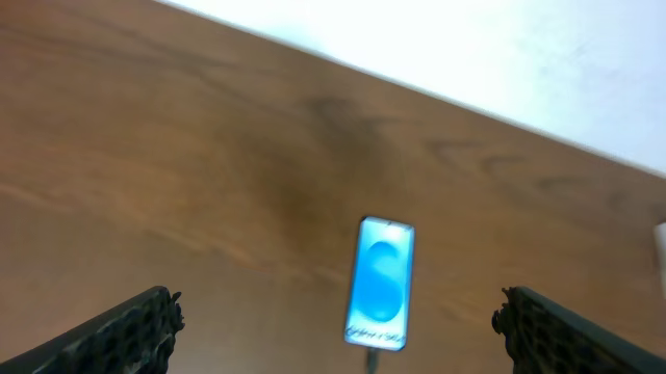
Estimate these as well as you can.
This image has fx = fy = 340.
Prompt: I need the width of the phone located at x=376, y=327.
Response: roughly 3.0 in

